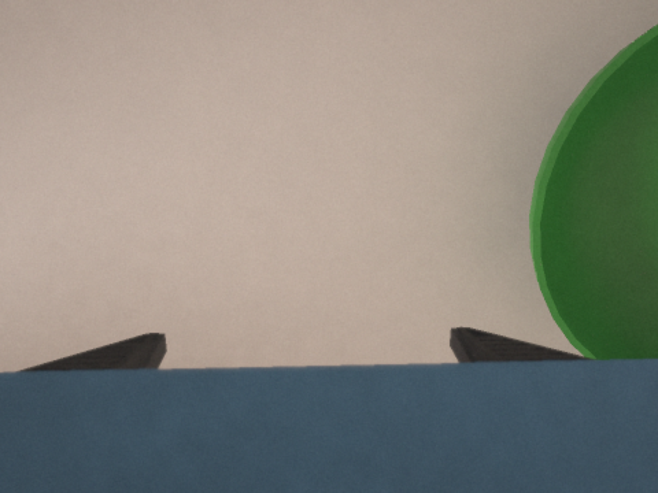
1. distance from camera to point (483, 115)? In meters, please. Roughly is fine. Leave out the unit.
0.25
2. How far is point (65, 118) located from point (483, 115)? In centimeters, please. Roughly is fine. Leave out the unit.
20
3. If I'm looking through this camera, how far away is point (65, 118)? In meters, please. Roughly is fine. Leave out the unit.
0.25
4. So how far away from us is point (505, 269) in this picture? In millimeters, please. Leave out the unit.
271
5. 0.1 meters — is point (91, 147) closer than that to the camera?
Nope
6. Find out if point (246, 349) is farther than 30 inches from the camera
Nope
